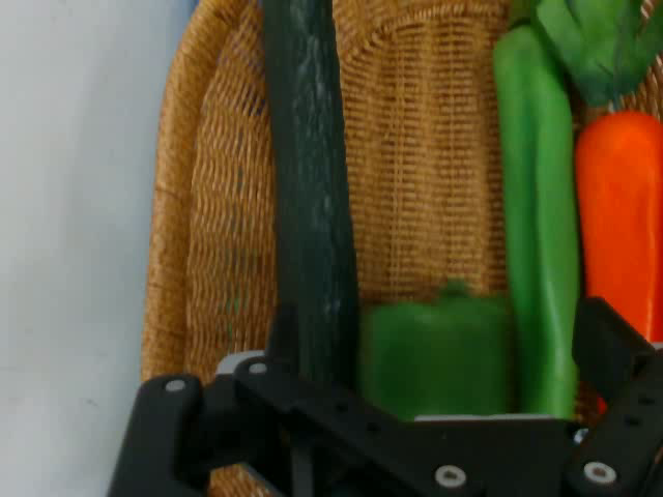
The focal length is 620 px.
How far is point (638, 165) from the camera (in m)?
0.27
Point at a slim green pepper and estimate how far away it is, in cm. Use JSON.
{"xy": [538, 207], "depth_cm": 28.7}
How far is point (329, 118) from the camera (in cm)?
29.0
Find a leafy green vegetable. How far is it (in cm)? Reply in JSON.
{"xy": [601, 42], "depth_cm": 27.8}
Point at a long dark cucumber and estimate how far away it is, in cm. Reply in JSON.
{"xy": [309, 207], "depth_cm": 28.6}
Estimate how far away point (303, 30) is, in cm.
28.5
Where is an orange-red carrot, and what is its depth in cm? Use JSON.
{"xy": [622, 217], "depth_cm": 27.2}
